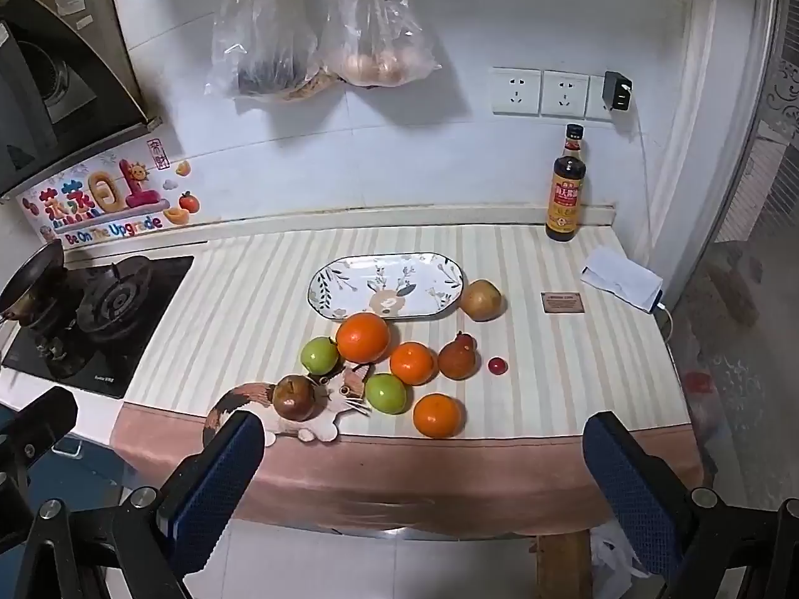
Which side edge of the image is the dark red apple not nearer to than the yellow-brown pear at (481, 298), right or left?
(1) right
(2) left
1
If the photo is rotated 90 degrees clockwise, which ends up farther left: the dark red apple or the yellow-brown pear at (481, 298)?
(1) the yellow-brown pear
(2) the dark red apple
2
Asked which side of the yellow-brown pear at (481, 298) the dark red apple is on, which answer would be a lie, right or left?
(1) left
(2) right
2
